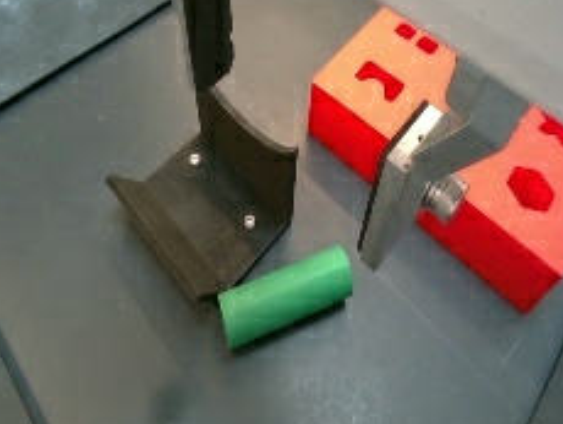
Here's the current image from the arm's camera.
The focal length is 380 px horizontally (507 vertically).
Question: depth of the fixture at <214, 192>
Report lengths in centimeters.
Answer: Roughly 34.9 centimeters.

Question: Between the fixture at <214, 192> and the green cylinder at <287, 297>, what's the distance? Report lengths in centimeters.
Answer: Close to 11.2 centimeters.

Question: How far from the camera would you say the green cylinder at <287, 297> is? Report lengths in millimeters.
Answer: 280 millimeters from the camera.

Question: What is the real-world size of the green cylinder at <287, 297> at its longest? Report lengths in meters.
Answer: That's around 0.101 meters.

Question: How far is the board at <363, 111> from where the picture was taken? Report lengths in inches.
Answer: It's roughly 13.2 inches from the lens.

